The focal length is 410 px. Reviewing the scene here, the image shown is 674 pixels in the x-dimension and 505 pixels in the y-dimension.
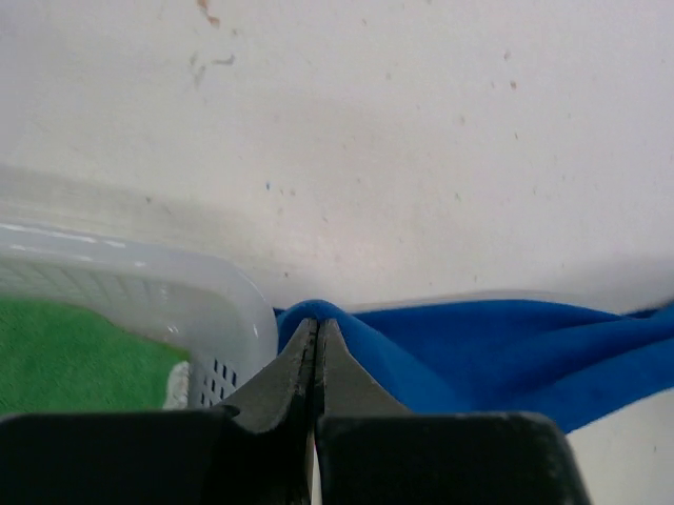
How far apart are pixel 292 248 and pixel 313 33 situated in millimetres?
163

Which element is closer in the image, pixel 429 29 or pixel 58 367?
pixel 58 367

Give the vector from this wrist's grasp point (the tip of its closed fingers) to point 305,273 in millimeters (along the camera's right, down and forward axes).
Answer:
(-19, -12, 148)

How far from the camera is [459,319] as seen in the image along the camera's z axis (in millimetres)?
306

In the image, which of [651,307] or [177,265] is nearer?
[177,265]

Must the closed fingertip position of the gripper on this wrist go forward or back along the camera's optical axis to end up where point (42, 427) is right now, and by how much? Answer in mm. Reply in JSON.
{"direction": "back", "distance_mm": 116}

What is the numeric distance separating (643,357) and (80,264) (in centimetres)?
43.7

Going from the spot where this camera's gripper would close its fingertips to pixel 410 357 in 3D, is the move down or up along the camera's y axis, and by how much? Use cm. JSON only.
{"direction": "down", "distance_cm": 4.8}

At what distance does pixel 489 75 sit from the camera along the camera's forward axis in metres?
0.36

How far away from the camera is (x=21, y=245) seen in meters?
0.15

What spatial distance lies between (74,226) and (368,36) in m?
0.25

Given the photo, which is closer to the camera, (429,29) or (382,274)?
(382,274)

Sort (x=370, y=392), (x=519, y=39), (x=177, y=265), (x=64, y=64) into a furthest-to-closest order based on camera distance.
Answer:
(x=519, y=39) > (x=64, y=64) > (x=177, y=265) > (x=370, y=392)

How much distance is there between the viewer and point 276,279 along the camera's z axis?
28.8cm

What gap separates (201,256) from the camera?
6.77 inches

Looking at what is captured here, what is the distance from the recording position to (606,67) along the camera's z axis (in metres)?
0.42

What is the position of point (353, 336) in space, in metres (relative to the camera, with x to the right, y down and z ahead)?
(0.006, 0.050, 0.258)

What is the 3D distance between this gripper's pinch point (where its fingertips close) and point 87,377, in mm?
129

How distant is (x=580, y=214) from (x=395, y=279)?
21.2 centimetres

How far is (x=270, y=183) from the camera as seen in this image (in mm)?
290

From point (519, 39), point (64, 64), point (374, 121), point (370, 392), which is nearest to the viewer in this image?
point (370, 392)

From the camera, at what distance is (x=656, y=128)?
44.2 cm

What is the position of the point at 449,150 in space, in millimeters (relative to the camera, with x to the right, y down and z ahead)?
(88, -88, 344)

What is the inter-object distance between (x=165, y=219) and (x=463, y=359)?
233mm

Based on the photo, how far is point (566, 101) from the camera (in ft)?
1.29

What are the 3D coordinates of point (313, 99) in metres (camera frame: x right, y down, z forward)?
(-0.023, -0.116, 0.304)

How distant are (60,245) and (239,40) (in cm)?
20.1
